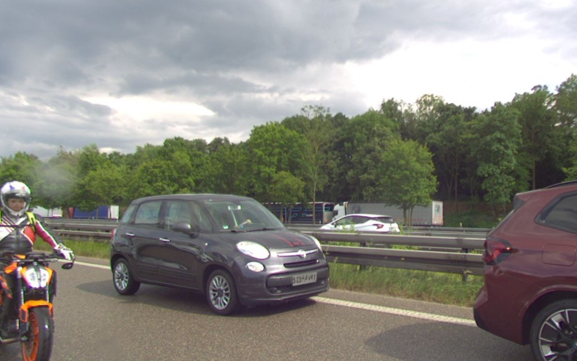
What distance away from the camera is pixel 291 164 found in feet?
189

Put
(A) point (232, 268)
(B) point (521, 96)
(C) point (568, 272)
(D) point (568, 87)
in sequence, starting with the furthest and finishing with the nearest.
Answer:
(B) point (521, 96) → (D) point (568, 87) → (A) point (232, 268) → (C) point (568, 272)

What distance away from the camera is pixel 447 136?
73.7 metres

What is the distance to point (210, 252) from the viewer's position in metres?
6.68

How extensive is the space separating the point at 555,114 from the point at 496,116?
1714 cm

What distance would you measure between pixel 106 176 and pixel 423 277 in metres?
78.1

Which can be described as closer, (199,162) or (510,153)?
(510,153)

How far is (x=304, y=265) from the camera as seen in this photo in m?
6.90

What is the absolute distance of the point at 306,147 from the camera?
56.1m

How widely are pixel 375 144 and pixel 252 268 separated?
67.0 m

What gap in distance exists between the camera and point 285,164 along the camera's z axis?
54.1 metres

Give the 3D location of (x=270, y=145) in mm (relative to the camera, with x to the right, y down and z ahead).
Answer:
(-2033, -3809, 57208)

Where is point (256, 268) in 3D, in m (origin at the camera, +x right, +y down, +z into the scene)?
(-0.41, 1.10, 6.46)

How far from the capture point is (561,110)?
6147cm

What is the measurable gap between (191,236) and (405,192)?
3785 cm

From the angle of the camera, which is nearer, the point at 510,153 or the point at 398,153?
the point at 398,153

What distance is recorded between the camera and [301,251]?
6709 mm

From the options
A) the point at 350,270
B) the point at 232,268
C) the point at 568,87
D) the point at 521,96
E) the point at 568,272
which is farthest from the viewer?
the point at 521,96

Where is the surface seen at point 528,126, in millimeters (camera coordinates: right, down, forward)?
(33859, -7445, 68144)

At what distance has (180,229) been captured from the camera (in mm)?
7159

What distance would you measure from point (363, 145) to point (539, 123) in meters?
26.3

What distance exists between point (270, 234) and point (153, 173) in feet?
208
